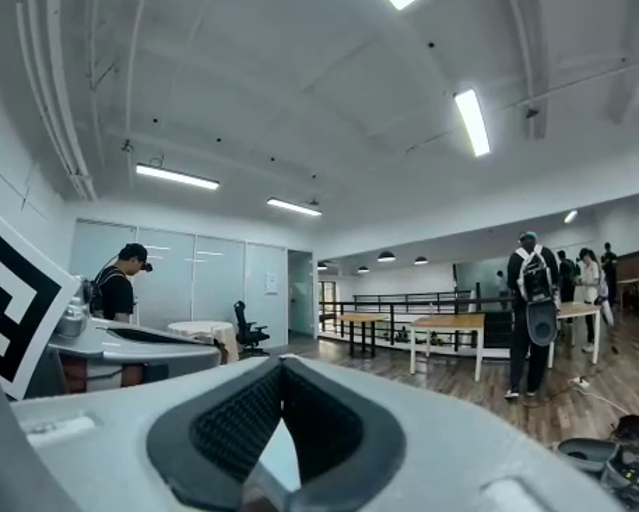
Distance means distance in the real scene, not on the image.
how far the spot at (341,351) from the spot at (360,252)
86.4 in
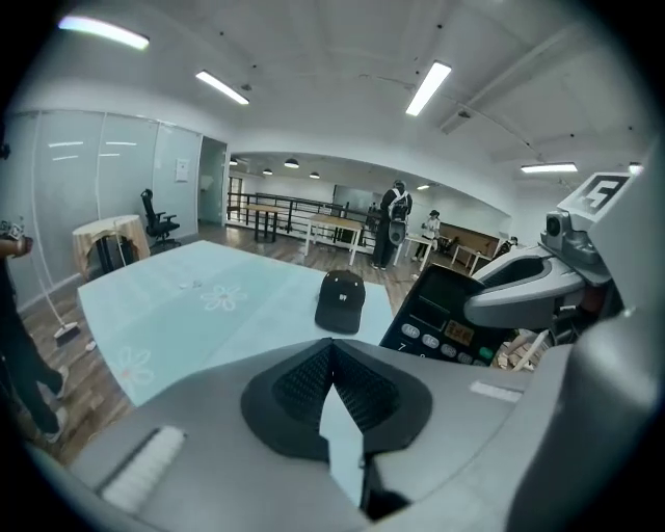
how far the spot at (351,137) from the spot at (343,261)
110.0 in
